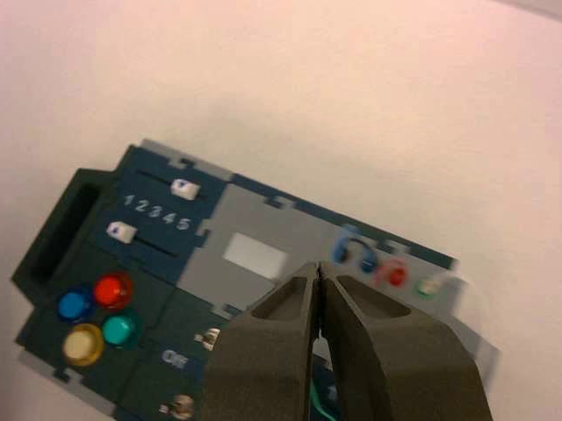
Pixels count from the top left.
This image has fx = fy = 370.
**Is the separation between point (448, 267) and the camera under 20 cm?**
no

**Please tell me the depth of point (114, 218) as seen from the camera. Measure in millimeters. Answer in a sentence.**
Measured from the camera, point (114, 218) is 340 mm away.

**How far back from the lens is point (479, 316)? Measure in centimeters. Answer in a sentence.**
From the viewpoint of this photo, point (479, 316) is 34.5 cm away.

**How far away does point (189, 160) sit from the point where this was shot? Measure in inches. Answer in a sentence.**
The estimated depth of point (189, 160) from the camera is 13.6 in.

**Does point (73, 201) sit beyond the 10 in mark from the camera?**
yes

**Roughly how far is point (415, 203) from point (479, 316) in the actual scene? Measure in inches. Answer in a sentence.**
Going straight from point (415, 203) to point (479, 316) covers 4.9 in.

